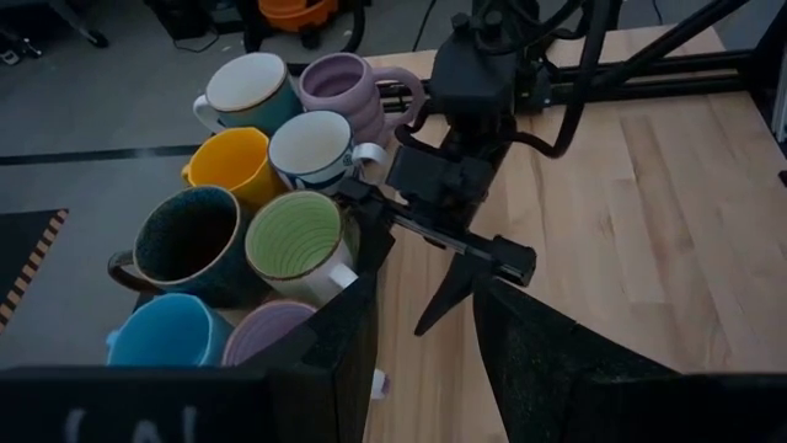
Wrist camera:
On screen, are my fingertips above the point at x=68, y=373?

Yes.

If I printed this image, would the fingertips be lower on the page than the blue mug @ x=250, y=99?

Yes.

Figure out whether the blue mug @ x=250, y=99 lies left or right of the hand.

Left, that's it.

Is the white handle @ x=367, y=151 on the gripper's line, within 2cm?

no

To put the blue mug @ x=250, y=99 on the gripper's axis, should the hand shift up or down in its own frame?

It's up in the gripper's frame.

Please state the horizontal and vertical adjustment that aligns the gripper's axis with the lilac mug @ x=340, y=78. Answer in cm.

Shift 7.5cm to the left and 5.8cm up.

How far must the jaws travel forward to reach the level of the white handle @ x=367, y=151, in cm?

About 28.0cm.

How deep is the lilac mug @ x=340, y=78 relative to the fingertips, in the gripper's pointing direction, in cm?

38.3cm from the fingertips.

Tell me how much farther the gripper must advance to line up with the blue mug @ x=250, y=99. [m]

0.330m forward.

